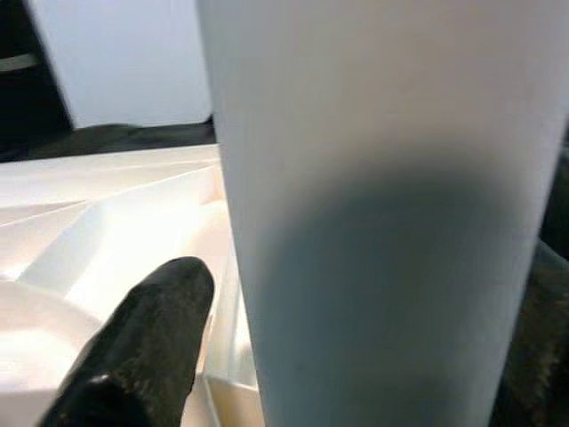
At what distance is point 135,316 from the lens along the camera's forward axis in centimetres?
6.2

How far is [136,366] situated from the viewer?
0.187 feet

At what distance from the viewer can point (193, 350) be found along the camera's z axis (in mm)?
77

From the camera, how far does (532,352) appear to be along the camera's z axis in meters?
0.057

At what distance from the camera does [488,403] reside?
6.3 cm

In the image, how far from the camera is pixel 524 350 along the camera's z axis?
0.189 feet

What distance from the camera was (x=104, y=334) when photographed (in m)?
0.059

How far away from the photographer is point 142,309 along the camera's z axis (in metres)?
0.065

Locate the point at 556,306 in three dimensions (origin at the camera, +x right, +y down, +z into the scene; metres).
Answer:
(0.041, 0.015, 0.054)

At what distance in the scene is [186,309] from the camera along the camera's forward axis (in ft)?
0.257

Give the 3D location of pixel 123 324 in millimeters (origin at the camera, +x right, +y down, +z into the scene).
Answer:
(-27, 19, 59)
